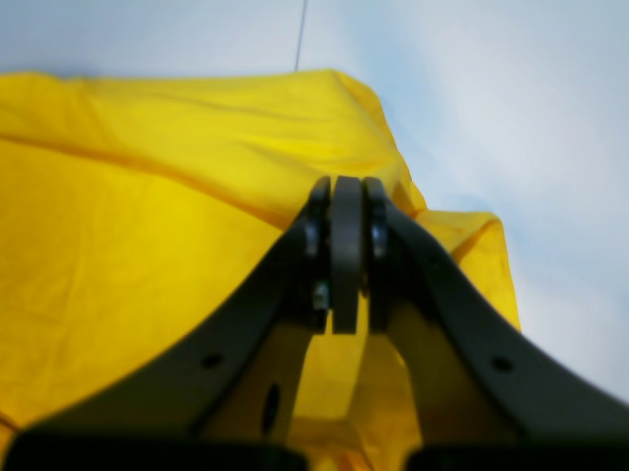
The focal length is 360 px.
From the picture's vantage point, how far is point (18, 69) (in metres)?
0.297

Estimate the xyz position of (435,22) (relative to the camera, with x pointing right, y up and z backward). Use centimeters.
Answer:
(6.8, 11.9, -19.3)

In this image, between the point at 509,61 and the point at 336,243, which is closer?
the point at 336,243

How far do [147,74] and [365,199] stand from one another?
221 millimetres

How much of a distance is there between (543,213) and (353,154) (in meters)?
0.099

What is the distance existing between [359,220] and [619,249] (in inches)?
5.69

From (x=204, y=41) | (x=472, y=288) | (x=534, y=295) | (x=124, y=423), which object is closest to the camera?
(x=124, y=423)

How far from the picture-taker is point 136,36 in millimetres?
262

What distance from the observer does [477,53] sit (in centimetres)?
18.4

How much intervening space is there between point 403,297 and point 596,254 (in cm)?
13.4

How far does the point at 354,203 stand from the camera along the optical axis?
0.315ft

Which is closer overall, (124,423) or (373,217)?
(124,423)

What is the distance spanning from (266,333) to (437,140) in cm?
15.7

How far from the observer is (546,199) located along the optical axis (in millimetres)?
165

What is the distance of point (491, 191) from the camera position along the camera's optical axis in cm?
17.4

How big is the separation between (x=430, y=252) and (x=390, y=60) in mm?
156

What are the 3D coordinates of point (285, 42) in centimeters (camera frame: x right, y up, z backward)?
(-1.7, 11.9, -22.3)

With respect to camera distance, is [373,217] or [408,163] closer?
[373,217]

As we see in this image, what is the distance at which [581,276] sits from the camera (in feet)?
0.513

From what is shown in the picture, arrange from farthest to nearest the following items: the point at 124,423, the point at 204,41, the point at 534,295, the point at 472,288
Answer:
the point at 204,41, the point at 534,295, the point at 472,288, the point at 124,423

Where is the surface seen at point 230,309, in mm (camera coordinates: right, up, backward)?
(-16, -14, -72)

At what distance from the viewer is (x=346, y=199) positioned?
0.320ft

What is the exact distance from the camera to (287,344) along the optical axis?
0.079m
